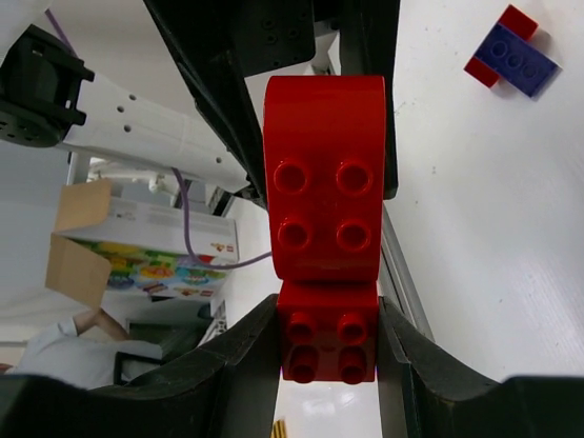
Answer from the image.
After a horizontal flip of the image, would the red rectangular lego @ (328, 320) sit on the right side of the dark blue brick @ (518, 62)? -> yes
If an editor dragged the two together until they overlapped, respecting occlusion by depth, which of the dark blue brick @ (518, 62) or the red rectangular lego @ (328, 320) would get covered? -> the dark blue brick
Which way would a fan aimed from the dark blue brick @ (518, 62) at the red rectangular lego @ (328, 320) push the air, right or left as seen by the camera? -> left
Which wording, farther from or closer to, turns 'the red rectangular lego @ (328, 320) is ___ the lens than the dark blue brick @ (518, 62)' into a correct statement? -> closer to
